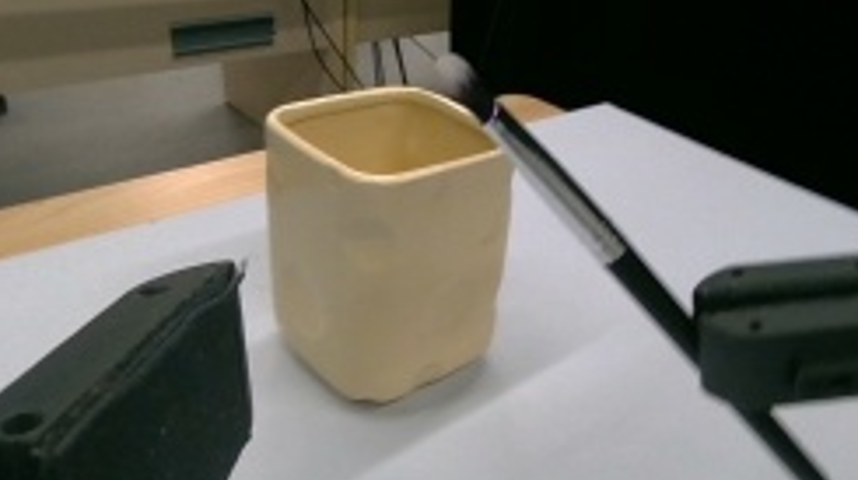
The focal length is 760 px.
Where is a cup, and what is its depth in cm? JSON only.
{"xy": [355, 275], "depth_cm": 27.9}
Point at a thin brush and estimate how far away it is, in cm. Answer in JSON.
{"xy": [684, 334], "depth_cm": 17.3}
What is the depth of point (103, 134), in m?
1.941
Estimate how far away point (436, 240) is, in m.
0.288
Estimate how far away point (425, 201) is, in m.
0.275
